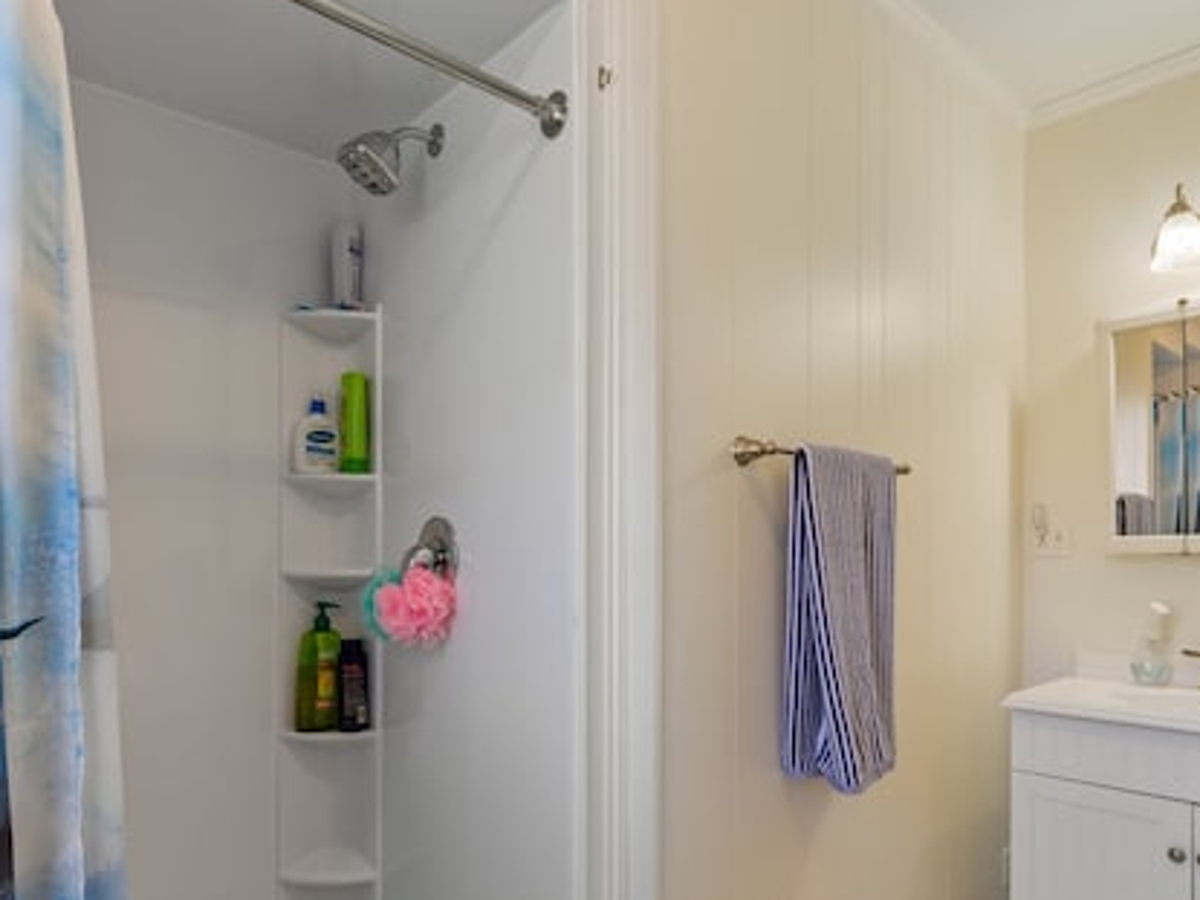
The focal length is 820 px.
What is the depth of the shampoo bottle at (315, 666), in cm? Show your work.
Edge pixels: (320, 601), (316, 732)
Real span ≈ 32.0 cm
Apparent span = √((320 − 316)² + (732 − 601)²) = 131 px
Depth = focal length × real span / apparent span = 820 × 32.0 / 131 = 200.3 cm
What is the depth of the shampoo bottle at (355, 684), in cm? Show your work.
Edge pixels: (355, 638), (355, 732)
Real span ≈ 22.9 cm
Apparent span = 732 − 638 = 94 px
Depth = focal length × real span / apparent span = 820 × 22.9 / 94 = 199.8 cm
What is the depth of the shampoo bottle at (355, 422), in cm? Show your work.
Edge pixels: (355, 370), (355, 473)
Real span ≈ 24.9 cm
Apparent span = 473 − 370 = 103 px
Depth = focal length × real span / apparent span = 820 × 24.9 / 103 = 198.2 cm
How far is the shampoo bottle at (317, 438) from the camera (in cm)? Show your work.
Edge pixels: (315, 393), (315, 474)
Real span ≈ 19.5 cm
Apparent span = 474 − 393 = 81 px
Depth = focal length × real span / apparent span = 820 × 19.5 / 81 = 197.4 cm
